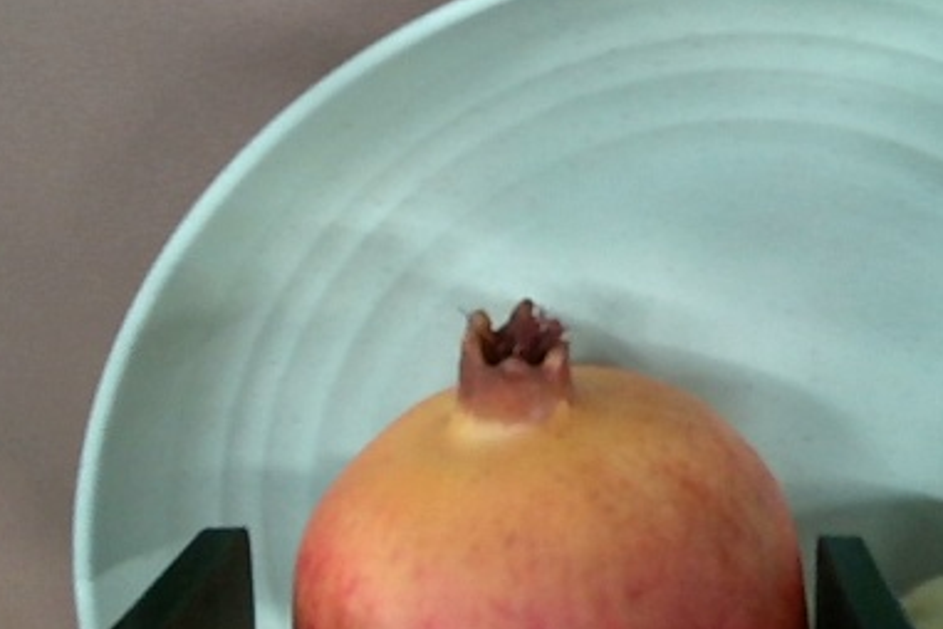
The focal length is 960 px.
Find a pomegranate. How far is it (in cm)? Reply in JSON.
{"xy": [545, 600], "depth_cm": 11.6}
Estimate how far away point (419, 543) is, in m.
0.121
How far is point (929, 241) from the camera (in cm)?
16.9
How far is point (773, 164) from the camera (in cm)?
16.5
